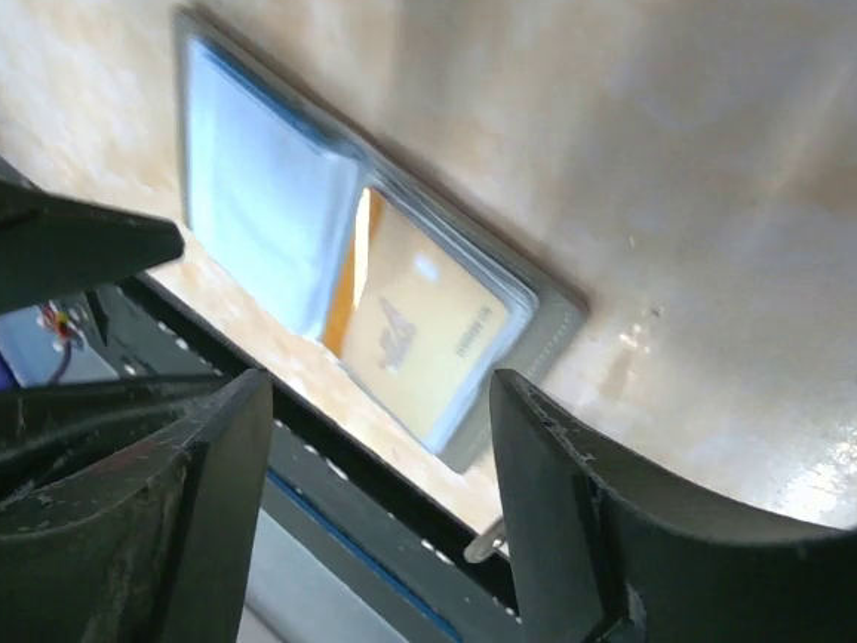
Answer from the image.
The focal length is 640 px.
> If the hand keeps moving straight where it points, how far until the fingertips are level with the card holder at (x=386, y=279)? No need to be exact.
5 cm
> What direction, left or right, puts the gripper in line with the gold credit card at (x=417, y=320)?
Right
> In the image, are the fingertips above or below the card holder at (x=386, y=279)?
Below
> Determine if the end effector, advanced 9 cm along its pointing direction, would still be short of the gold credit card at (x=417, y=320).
Nope
